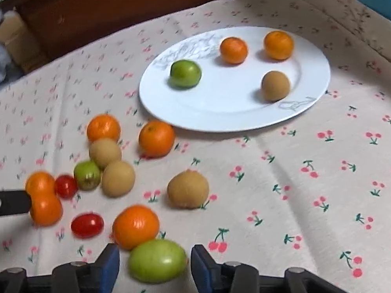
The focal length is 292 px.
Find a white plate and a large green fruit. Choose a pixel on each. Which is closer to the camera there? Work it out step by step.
White plate: pixel (220, 111), depth ≈ 25.5 cm
Large green fruit: pixel (157, 261), depth ≈ 16.8 cm
Comparison: 16.8 < 25.5
Closer to the camera: large green fruit
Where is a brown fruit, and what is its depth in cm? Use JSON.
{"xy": [275, 86], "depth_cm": 22.7}
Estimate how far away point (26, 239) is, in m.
0.246
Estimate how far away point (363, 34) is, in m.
0.203
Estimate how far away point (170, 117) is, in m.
0.257
